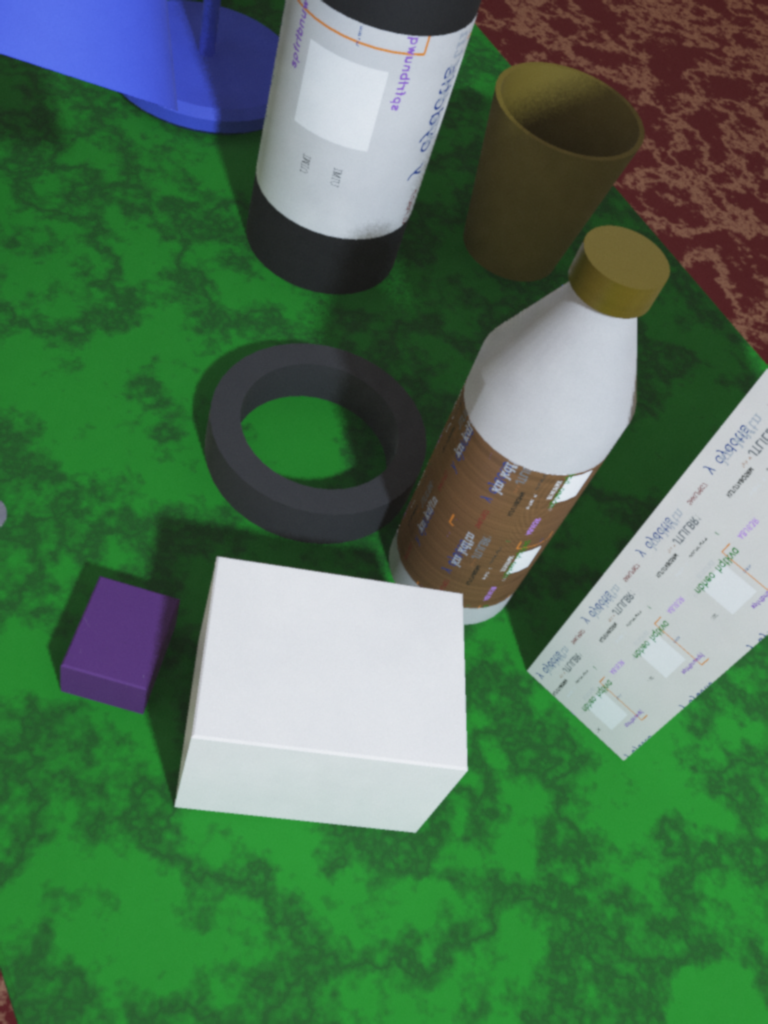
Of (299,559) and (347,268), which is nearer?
(299,559)

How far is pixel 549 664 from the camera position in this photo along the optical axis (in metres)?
0.446

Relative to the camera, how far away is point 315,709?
1.149 feet

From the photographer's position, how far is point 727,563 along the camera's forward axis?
35.0cm

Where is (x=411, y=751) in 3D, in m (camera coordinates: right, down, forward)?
(0.009, 0.082, 0.350)

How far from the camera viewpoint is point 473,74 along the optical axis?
2.430ft

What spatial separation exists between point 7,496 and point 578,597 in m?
0.266

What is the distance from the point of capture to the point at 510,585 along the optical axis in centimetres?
44.7

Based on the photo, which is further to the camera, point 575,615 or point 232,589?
point 575,615

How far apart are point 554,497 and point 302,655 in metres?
0.113

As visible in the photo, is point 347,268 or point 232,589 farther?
point 347,268

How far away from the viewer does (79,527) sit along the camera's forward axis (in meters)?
0.446

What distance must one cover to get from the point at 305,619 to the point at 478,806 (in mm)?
116

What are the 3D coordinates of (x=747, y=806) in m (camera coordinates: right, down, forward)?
(0.159, 0.129, 0.449)

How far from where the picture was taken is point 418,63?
0.463 meters

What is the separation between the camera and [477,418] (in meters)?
0.377

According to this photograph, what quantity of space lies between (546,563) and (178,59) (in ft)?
1.281
